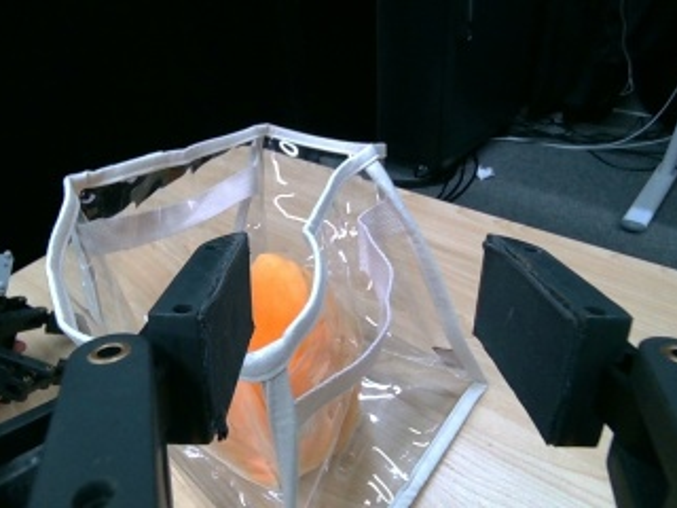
How much distance separates the camera from the spot at (x=565, y=479)?
Answer: Close to 306 millimetres.
Find the real distance, not the image one, between the spot at (x=565, y=479) and the spot at (x=108, y=458).
Answer: 336 millimetres or so.
Looking at this photo, what's the depth of the spot at (x=453, y=83)?
Answer: Approximately 1463 millimetres.
